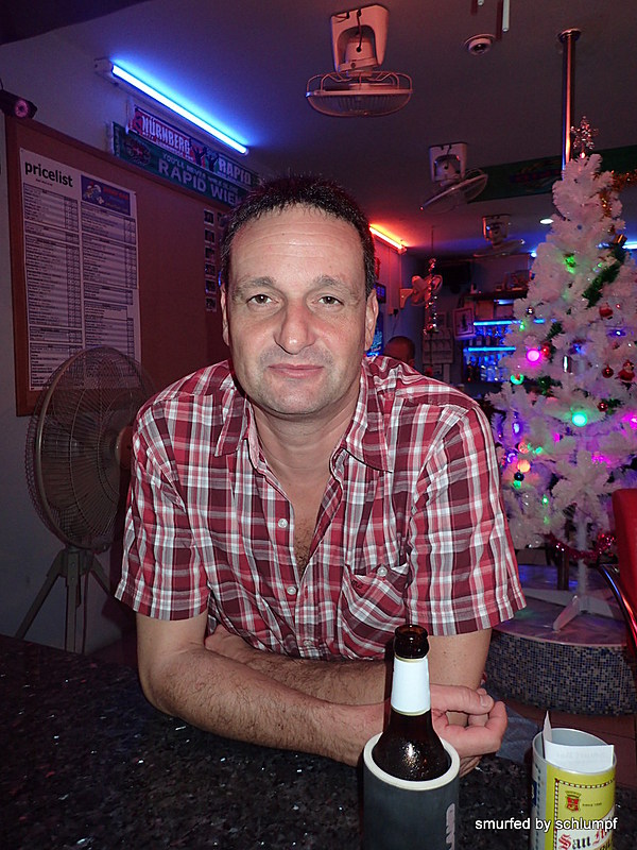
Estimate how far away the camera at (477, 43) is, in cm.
267.2
